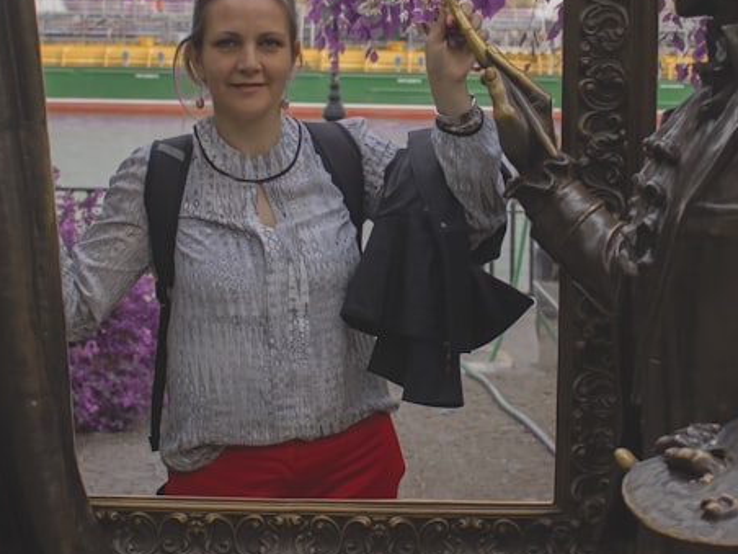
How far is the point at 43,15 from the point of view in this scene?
286 cm

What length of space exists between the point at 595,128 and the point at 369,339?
0.57 meters

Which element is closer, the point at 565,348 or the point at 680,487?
the point at 680,487

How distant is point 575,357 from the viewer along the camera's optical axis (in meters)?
2.95

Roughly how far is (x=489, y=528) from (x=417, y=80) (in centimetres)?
84

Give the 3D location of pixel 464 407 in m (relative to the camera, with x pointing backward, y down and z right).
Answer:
(-2.98, 0.24, 0.18)

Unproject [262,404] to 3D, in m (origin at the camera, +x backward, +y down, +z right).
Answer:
(-2.97, 0.24, -0.20)

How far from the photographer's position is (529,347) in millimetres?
3085

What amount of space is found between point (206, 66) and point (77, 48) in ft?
0.82

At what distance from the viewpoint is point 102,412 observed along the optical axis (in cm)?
391

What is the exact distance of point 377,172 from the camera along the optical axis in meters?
3.00

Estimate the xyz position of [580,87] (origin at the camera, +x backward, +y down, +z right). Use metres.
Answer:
(-2.87, -0.34, 0.38)

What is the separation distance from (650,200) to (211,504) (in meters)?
1.01

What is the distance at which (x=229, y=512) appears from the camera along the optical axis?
2.93 metres

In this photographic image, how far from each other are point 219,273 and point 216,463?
36 centimetres

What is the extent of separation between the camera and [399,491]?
3036mm

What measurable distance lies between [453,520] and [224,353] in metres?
0.52

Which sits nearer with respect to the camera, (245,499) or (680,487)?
(680,487)

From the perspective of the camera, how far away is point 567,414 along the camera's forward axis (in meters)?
2.97

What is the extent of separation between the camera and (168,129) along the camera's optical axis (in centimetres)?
303
